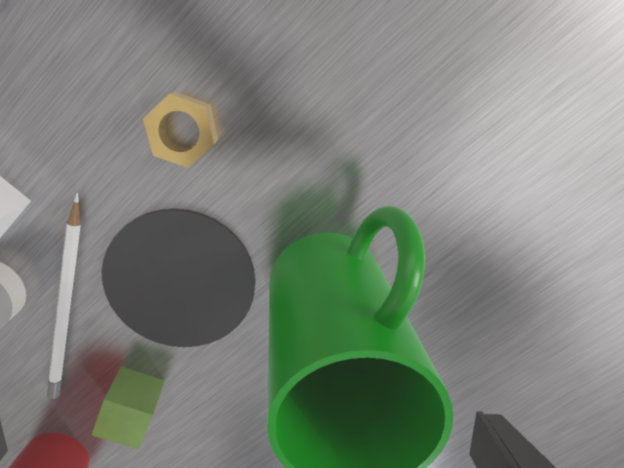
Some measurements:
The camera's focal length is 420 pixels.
**Do you know how far the fingertips are from the nut? Answer in a sentence.**
The nut is located 16.1 centimeters from the end effector's fingertips.

**How far the fingers are from the mug at (345, 325)? Answer in a sentence.**
From the end effector fingertips to the mug at (345, 325) it is 7.4 centimeters.

**How far forward must the end effector still travel before its fingertips come level with the block at (128, 408)? Answer in a sentence.**
The block at (128, 408) lies ahead of the gripper tips, along the gripper axis, by 13.4 centimeters.

**does the gripper need to shift left to line up with the pencil**
yes

**For a student exercise: find the displacement, in the gripper frame, from the fingertips to the spot at pixel (144, 448). Answer in a sentence.**
Along the gripper's own axes, the spot at pixel (144, 448) is offset from the fingertips by 8.8 centimeters left, 17.5 centimeters down and 16.9 centimeters forward.

**how much do we shift the wrist sideways to center the fingers on the coaster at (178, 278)
Answer in a sentence.**
Compared with the fingertips, the coaster sits off to the side by 5.1 centimeters left.

**How far forward until the jaws are level with the pencil? Answer in a sentence.**
The forward distance from the fingertips along the approach axis to the pencil is 15.3 centimeters.

